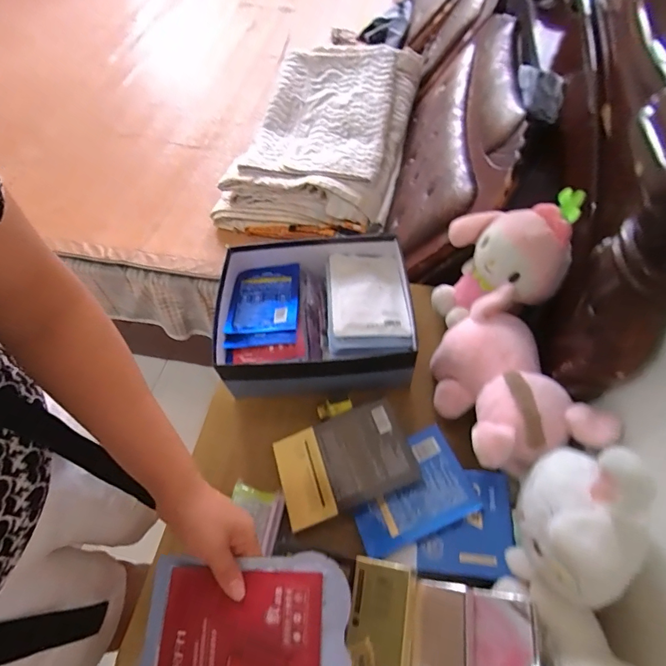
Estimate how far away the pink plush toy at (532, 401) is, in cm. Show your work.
Opposite edges: (480, 297), (596, 450)
True size ≈ 26.0 cm
Size in pixels = √((596 − 480)² + (450 − 297)²) = 192 px
Focal length ≈ 410 px
Distance from the camera = focal length × true size / size in pixels = 410 × 26.0 / 192 = 55.5 cm
